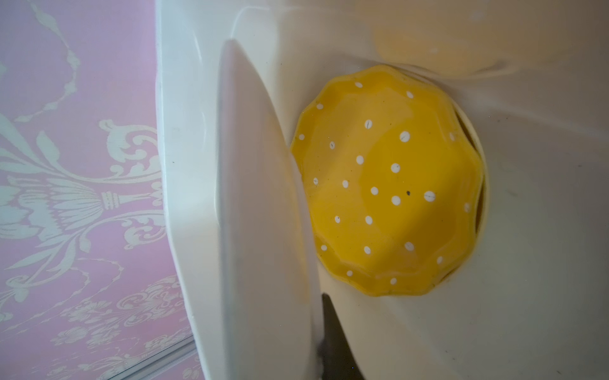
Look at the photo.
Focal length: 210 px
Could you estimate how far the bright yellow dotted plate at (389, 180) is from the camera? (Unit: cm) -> 18.6
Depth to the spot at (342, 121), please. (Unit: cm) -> 20.9
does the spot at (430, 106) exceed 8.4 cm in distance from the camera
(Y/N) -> Y
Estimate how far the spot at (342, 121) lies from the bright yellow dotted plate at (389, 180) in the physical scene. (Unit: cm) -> 7.0
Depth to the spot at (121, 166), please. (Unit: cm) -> 20.8
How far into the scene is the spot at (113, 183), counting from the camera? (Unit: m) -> 0.214
